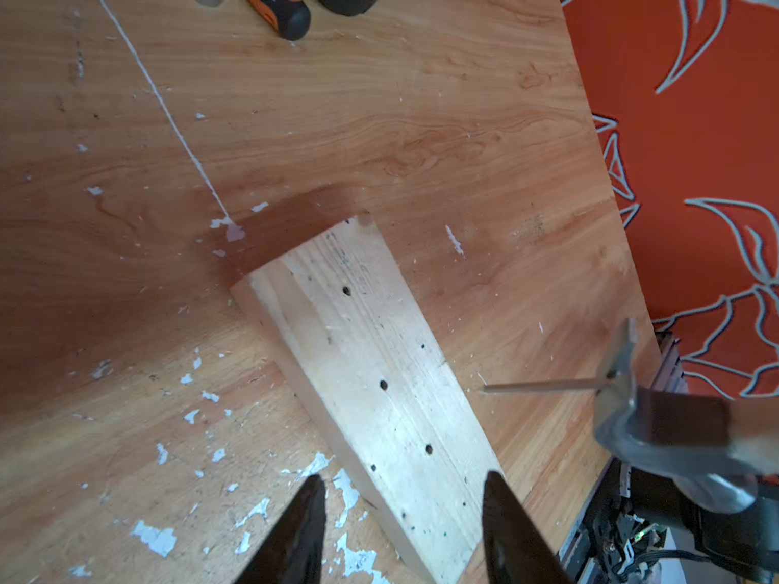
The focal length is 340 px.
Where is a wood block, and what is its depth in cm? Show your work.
Pixel: (328, 300)
Opposite edges: (297, 248), (474, 549)
Span in the image = sqrt((474 - 297)**2 + (549 - 248)**2) = 349 px
Real span ~ 19.6 cm
Depth = focal length * real span / span in the image = 340 * 19.6 / 349 = 19.1 cm
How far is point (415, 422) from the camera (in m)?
0.197
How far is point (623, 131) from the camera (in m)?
0.571
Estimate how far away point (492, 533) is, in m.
0.081
